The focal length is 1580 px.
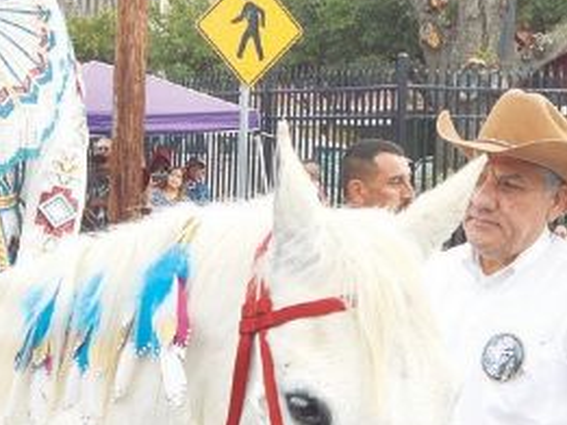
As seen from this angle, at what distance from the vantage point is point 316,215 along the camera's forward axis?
228cm

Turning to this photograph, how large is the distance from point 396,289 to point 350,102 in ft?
49.7

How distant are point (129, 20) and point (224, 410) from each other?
947 centimetres

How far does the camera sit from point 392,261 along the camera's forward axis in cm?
232

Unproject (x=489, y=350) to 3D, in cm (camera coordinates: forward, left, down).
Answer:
(393, -50, 33)

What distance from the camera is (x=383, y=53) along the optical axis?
38.0m

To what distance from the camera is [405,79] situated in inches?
648

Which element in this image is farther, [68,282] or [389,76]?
[389,76]

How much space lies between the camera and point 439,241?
2.53 meters

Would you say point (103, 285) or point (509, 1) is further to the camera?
point (509, 1)

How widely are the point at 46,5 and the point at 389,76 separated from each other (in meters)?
13.5

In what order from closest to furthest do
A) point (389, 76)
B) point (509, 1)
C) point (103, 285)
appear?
point (103, 285), point (389, 76), point (509, 1)

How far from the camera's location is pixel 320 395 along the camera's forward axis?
223cm

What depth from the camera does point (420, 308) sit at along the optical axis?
231 centimetres

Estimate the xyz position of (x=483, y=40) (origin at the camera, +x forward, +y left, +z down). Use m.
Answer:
(24.37, -3.04, -2.64)

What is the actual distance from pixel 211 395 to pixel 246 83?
970 centimetres

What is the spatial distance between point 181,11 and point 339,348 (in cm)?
4532

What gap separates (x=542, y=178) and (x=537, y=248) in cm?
18

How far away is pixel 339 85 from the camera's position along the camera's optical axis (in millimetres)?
17609

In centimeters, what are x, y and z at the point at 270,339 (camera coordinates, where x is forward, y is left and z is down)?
(229, 2, 18)

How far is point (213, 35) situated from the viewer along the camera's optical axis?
12128 millimetres

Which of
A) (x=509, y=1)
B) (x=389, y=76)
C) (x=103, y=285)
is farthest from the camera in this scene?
(x=509, y=1)
